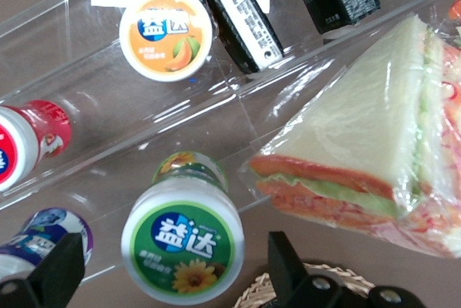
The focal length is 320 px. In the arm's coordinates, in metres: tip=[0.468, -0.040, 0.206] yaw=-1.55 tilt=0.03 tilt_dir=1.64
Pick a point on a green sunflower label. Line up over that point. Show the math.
Green sunflower label: pixel (183, 238)
Spot straight below the gripper: (178, 235)
Gap right in the image ≈ 0.004 m
Gap up in the image ≈ 0.006 m
Image right, in the arm's axes = (cos(yaw), sin(yaw)) = (cos(-1.55), sin(-1.55)) = (0.021, -1.000)
Image up, in the arm's axes = (-sin(yaw), cos(yaw)) = (1.000, 0.021)
Move = gap right · image right + gap up · image up = 0.004 · (0.021, -1.000) + 0.006 · (1.000, 0.021) = (0.006, -0.004) m
Target = tip + move = (0.468, -0.040) + (0.006, -0.004) = (0.474, -0.044) m
Length of the move = √(0.006² + (-0.004)²) = 0.007 m
Lined up before moving (within 0.02 m)? 0.007 < 0.02, so yes
